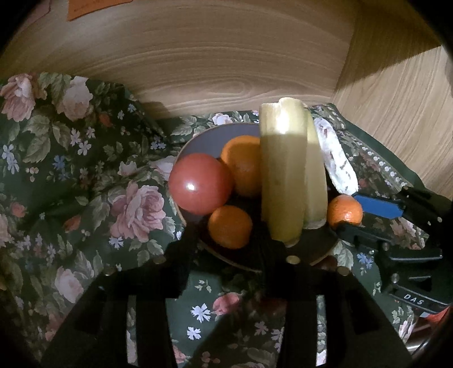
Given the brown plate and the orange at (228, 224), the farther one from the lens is the brown plate.
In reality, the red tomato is 4.7cm wide.
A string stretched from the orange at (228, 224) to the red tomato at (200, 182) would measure 3.4cm.
